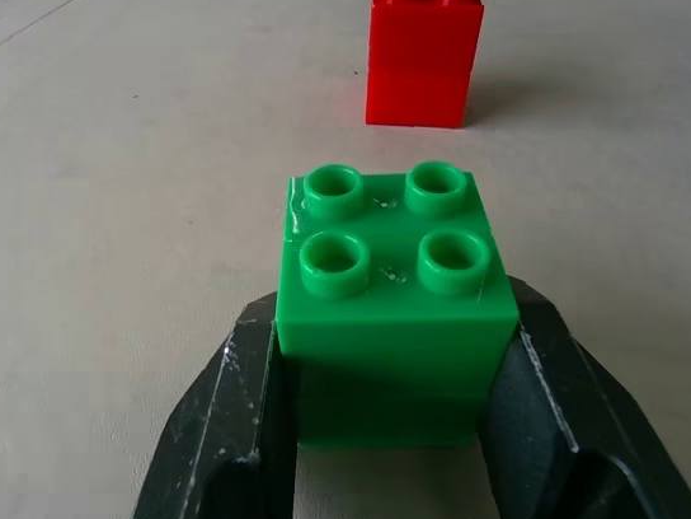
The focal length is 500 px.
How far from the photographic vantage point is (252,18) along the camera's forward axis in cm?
22.2

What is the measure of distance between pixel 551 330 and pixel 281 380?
0.128ft

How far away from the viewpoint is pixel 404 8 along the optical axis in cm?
14.2

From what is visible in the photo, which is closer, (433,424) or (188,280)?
(433,424)

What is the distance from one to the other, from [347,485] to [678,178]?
0.128 meters

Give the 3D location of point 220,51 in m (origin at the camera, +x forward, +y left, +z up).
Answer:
(0.200, 0.050, 0.083)

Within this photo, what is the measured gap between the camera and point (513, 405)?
69 mm

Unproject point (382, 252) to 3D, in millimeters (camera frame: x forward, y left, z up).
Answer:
(75, -6, 1)

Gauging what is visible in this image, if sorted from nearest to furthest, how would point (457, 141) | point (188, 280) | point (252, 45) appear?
point (188, 280), point (457, 141), point (252, 45)

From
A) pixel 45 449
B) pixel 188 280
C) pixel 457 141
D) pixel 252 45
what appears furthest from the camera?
pixel 252 45

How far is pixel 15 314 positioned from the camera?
0.110 metres

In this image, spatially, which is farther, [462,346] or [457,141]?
[457,141]

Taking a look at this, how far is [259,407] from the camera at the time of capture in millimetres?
62

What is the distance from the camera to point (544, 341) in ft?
0.222

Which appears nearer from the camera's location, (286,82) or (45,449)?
(45,449)

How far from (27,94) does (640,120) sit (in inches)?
8.40

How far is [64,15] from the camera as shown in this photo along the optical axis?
0.761ft

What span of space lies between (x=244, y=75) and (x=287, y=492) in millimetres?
155

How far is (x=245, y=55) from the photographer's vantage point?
197 mm

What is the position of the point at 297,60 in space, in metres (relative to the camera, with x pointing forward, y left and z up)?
(0.193, 0.018, 0.076)

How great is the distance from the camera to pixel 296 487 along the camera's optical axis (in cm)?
7.7

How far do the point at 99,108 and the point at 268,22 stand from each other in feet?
0.284

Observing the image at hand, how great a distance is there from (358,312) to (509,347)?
0.074 feet
